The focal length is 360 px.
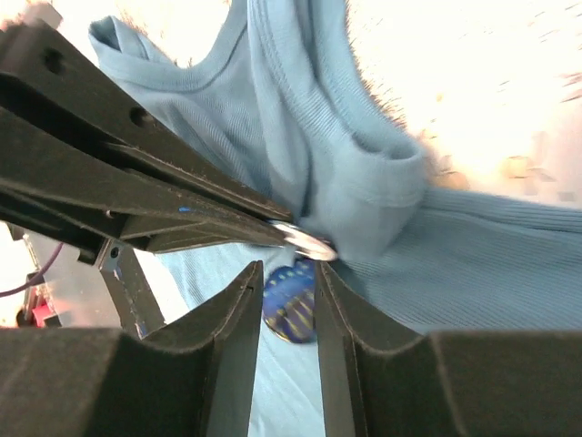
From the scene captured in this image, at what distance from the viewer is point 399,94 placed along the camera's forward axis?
0.519 feet

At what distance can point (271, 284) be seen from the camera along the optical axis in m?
0.18

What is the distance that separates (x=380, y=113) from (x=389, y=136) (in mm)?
12

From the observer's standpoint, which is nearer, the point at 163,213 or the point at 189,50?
the point at 163,213

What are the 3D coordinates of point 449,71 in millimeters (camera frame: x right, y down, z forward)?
(64, -61, 143)

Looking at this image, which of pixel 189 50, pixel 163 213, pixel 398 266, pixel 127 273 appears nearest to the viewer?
pixel 163 213

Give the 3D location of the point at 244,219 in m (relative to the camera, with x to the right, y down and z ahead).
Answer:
(-0.021, -0.001, 0.157)

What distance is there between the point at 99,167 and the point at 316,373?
0.17 metres

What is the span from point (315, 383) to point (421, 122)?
0.17 metres

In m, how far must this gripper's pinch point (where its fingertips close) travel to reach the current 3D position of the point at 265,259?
0.08

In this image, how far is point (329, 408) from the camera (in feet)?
0.29

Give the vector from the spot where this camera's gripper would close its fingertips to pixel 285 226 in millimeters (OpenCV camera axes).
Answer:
(-2, -17, 17)

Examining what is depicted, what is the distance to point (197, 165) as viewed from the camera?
150 millimetres

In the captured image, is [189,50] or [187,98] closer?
[187,98]

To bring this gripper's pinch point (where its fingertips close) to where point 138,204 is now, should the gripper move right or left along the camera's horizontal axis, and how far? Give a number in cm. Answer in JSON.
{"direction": "left", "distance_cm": 5.7}

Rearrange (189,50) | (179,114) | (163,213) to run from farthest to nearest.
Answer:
(189,50)
(179,114)
(163,213)

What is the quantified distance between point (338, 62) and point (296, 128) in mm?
37

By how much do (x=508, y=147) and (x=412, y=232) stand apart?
49 millimetres

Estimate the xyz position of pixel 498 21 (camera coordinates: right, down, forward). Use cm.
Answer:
(7.5, -7.3, 12.8)

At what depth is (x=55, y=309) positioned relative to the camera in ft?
2.52

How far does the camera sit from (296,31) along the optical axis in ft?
0.56

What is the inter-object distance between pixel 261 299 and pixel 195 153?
0.221ft

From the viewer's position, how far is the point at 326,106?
167 millimetres

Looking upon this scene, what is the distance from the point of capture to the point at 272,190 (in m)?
0.19

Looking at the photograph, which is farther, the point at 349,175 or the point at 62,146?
the point at 349,175

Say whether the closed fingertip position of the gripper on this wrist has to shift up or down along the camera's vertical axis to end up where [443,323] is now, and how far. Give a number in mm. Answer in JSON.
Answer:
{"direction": "down", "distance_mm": 23}

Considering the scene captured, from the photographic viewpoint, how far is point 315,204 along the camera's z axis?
0.18m
